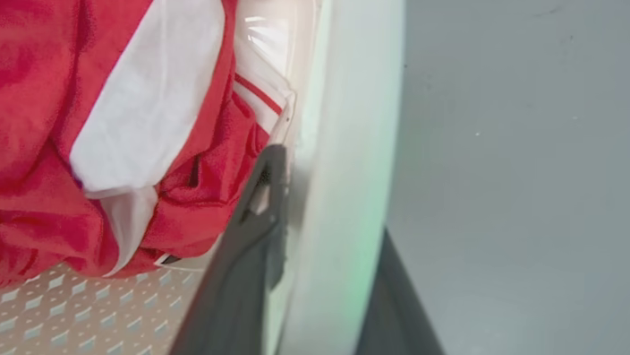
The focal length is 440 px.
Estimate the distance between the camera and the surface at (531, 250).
approximately 0.270 m
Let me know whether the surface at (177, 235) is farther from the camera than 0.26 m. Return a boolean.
false
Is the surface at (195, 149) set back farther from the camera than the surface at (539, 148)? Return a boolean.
false
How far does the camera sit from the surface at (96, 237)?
approximately 0.181 m
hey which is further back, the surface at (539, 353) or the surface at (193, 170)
the surface at (539, 353)
